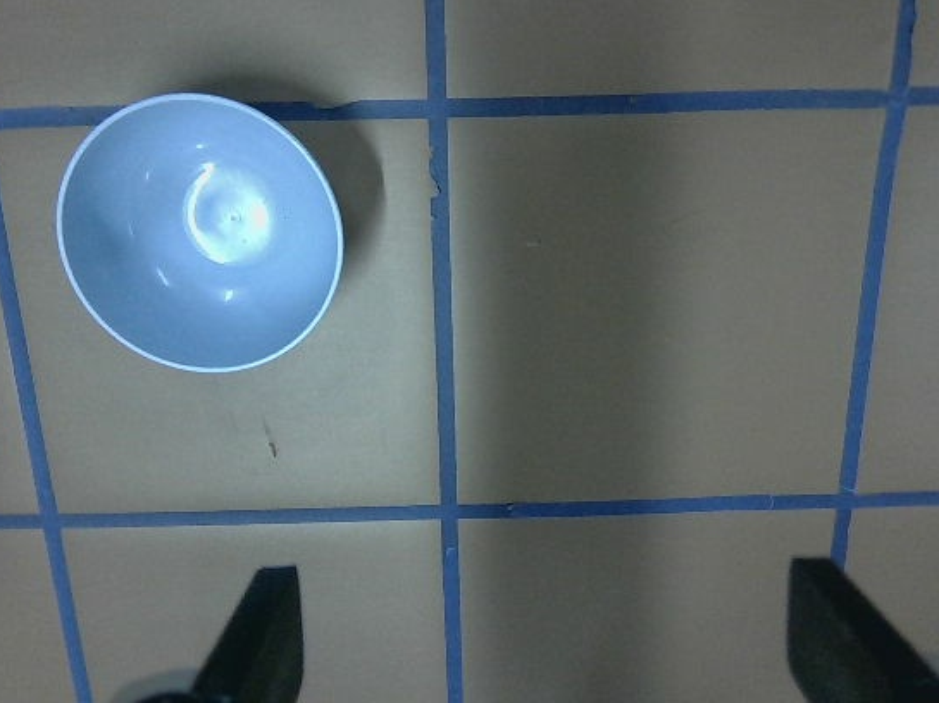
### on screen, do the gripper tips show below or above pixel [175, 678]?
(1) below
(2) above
2

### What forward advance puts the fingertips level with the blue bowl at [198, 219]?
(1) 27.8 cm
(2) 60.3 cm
1

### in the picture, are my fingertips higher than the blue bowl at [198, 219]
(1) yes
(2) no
2

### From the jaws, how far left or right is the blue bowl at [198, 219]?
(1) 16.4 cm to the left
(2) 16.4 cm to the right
1

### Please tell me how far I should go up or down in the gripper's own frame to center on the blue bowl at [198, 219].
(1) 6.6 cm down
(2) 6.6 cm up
2

